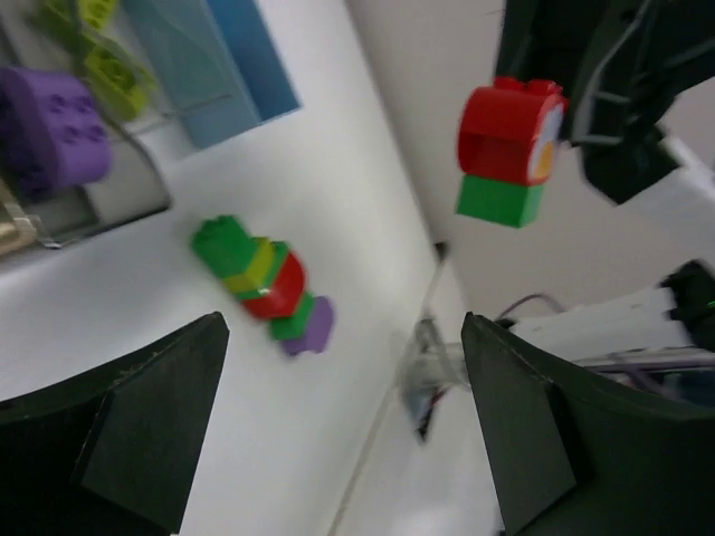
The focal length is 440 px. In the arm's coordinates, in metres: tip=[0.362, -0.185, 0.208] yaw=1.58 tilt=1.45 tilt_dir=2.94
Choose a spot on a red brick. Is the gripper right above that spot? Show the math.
Red brick: at (507, 123)
Spot straight below the gripper: (36, 385)
Offset right in the image ≈ 0.025 m
Offset up in the image ≈ 0.080 m
Image right, in the arm's axes = (cos(yaw), sin(yaw)) = (cos(1.58), sin(1.58)) = (-0.009, 1.000)
Image up, in the arm's axes = (-sin(yaw), cos(yaw)) = (-1.000, -0.009)
Move = offset right * image right + offset up * image up = 0.025 * (-0.009, 1.000) + 0.080 * (-1.000, -0.009) = (-0.080, 0.024) m
Goal = tip + move = (0.362, -0.185) + (-0.080, 0.024) = (0.282, -0.161) m
Length of the move = sqrt((-0.080)^2 + 0.024^2) = 0.084 m
Lined up (within 0.02 m)? 0.084 >= 0.02, so no
